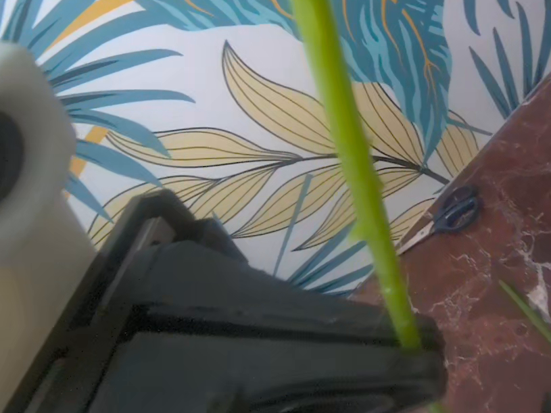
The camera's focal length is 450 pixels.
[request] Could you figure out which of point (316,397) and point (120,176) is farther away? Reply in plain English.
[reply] Of point (316,397) and point (120,176), the one sitting further away is point (120,176).
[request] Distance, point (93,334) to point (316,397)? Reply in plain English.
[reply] The Euclidean distance from point (93,334) to point (316,397) measures 5.8 centimetres.
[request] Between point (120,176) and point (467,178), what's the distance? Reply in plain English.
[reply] The Euclidean distance from point (120,176) to point (467,178) measures 44.6 centimetres.
